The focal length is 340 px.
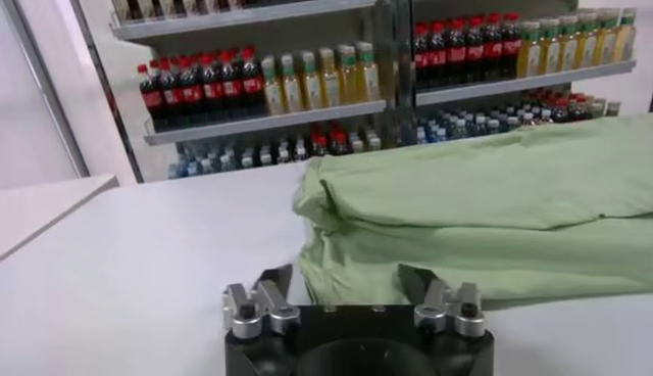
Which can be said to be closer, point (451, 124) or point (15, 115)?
point (451, 124)

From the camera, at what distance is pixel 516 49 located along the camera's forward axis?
123.4cm

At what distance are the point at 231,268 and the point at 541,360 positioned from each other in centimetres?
21.4

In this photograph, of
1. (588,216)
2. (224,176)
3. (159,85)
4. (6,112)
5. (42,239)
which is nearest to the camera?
(588,216)

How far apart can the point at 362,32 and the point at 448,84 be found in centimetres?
45.0

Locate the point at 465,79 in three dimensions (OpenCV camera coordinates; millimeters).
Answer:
(528, -432, 1270)

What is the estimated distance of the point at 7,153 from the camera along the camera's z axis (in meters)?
1.550

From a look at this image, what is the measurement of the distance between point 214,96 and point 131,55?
0.553 meters

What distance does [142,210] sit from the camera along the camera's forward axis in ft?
1.294

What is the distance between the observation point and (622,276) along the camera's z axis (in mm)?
228

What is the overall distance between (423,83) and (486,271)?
1.135m

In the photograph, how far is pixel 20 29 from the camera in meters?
1.614

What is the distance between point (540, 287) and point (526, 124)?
1.320 m

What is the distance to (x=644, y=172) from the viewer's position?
1.105 feet

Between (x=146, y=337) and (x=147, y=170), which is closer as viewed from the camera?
(x=146, y=337)

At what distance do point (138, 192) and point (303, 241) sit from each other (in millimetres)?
283

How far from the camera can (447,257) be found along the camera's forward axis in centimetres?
26.6

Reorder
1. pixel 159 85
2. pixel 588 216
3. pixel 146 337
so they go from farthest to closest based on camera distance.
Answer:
1. pixel 159 85
2. pixel 588 216
3. pixel 146 337

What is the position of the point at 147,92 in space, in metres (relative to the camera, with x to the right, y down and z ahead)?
(-0.627, -0.353, 1.170)

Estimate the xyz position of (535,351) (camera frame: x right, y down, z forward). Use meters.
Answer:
(0.116, 0.088, 0.185)

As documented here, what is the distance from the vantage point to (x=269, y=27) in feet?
4.542

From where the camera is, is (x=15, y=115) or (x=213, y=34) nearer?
(x=213, y=34)

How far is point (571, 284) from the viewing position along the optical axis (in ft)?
0.730
